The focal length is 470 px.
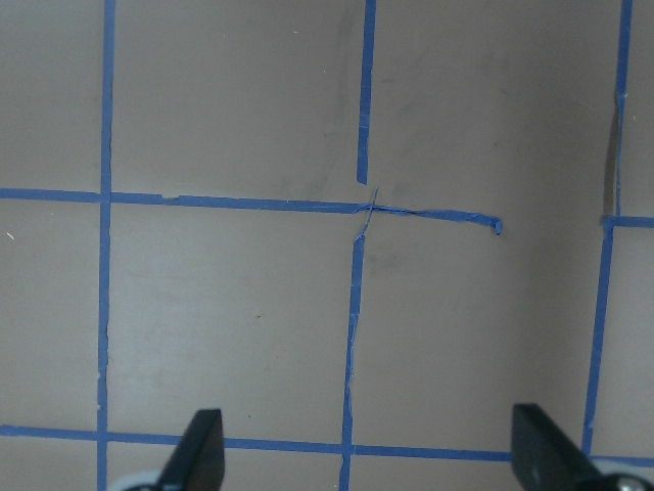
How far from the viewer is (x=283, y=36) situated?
17.18 inches

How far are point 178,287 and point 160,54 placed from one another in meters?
0.219

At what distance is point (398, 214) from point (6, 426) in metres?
0.443

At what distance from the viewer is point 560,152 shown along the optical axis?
1.450 ft

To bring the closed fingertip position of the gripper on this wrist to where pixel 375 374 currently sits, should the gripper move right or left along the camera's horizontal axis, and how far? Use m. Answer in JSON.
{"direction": "right", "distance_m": 0.034}

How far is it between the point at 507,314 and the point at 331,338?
0.171 meters

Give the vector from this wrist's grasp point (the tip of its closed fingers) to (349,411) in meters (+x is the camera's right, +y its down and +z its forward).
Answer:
(0.009, 0.104, 0.307)

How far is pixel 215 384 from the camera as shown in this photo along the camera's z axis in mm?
467

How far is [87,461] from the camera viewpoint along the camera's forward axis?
0.475 meters

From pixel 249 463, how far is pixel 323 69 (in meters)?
0.390

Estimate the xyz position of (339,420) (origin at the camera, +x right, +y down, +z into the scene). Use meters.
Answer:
(0.011, 0.171, 0.468)

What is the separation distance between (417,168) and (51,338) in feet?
1.284

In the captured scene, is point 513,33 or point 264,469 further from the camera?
point 264,469

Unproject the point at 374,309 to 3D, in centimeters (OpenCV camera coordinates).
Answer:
(4.4, 6.0, 45.8)

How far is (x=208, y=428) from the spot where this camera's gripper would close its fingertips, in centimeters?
5.4

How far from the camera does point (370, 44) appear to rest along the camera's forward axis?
1.431 feet

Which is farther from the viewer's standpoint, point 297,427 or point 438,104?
point 297,427

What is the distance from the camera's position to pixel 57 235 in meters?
0.455

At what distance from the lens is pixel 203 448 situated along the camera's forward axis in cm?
12.4

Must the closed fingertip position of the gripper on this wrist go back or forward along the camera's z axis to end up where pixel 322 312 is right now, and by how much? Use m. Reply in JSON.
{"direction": "forward", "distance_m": 0.299}

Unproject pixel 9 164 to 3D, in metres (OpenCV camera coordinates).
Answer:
(-0.304, -0.079, 0.450)

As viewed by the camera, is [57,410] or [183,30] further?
[57,410]

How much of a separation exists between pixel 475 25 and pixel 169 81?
11.31 inches

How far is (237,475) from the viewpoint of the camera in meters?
0.475

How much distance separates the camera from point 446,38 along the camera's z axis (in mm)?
435
